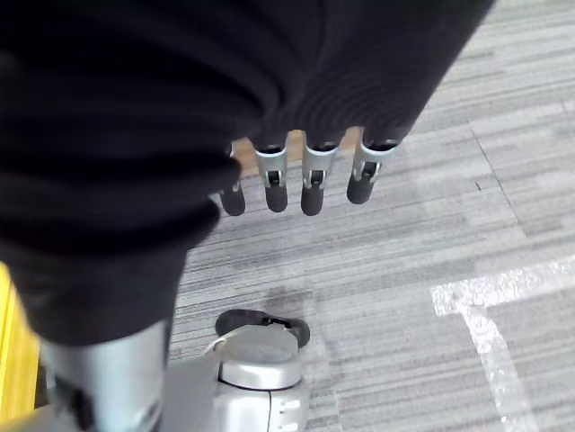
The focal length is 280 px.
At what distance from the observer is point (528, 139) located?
0.58m

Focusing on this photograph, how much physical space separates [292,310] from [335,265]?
0.12 m

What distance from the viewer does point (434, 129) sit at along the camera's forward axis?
0.62m

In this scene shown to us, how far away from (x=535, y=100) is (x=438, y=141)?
0.758 feet

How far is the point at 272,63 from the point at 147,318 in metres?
0.07

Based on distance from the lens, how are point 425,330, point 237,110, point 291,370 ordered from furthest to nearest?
point 425,330
point 291,370
point 237,110

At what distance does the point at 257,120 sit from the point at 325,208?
0.53 metres

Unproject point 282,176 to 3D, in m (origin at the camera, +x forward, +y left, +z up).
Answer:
(0.182, -0.005, 0.035)

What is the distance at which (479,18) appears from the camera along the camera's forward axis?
68 mm

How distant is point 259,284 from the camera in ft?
1.84

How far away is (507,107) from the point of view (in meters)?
0.61

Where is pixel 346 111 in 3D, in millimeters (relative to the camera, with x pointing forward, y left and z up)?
(90, -23, 38)

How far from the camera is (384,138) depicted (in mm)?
119

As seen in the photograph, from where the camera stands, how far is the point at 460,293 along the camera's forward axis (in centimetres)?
51.4

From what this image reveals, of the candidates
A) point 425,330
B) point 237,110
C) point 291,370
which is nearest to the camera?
point 237,110

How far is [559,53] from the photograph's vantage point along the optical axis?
636 millimetres

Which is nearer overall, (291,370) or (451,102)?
(291,370)

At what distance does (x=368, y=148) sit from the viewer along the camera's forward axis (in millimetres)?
135

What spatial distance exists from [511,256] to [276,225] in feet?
1.44

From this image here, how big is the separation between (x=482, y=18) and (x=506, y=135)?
0.69 meters

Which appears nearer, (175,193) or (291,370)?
(175,193)

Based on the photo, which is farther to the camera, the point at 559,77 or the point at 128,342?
the point at 559,77

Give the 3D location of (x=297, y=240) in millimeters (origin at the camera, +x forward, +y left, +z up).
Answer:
(576, -48, -20)
